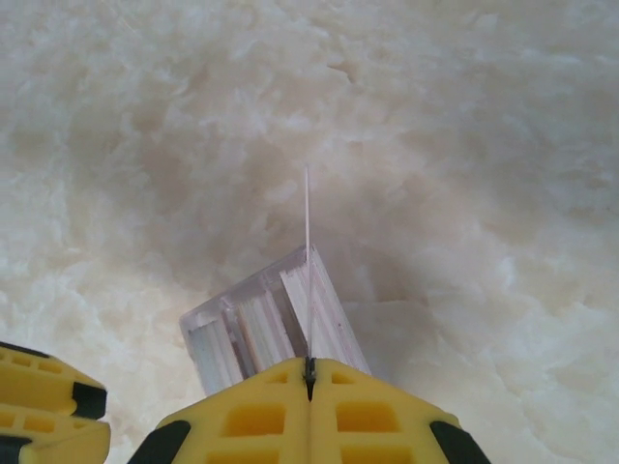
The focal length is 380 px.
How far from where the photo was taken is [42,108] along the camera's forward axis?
0.386 meters

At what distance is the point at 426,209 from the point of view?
24.9cm

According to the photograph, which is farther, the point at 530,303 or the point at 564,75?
the point at 564,75

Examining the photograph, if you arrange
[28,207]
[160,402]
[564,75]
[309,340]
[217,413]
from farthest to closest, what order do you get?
[28,207], [160,402], [564,75], [309,340], [217,413]

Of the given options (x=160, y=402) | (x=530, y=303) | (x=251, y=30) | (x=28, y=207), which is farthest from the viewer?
(x=28, y=207)

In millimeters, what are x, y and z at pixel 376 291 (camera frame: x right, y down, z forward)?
(44, 36, 247)

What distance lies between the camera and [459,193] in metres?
0.245

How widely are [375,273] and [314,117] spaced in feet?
0.416

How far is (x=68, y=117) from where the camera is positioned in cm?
37.1

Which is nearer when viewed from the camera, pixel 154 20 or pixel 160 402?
pixel 160 402

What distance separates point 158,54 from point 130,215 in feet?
0.511

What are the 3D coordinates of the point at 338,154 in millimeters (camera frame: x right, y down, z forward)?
(21, -59, 276)

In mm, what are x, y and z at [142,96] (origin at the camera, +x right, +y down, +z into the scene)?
(-153, -129, 347)

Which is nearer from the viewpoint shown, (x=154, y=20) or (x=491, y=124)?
(x=491, y=124)

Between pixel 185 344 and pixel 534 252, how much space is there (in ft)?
0.787

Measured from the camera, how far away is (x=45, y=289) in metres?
0.331

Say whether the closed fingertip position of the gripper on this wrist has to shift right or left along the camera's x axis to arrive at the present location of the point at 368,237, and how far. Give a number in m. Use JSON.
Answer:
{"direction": "right", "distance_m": 0.039}

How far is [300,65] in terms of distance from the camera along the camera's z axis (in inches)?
11.91

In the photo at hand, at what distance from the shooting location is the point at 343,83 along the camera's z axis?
11.32 inches

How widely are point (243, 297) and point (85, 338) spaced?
18.1 centimetres

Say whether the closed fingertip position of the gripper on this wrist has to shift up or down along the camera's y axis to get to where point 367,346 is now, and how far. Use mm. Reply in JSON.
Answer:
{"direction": "down", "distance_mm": 35}

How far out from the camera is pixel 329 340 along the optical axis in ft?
0.556

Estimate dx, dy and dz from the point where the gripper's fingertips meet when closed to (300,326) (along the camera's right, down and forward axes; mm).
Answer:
(-5, 9, 92)

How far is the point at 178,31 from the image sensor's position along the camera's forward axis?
0.352m

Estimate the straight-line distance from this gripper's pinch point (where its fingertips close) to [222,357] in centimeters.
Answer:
12.7

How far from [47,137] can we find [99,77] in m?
0.079

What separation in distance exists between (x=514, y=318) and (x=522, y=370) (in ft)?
0.095
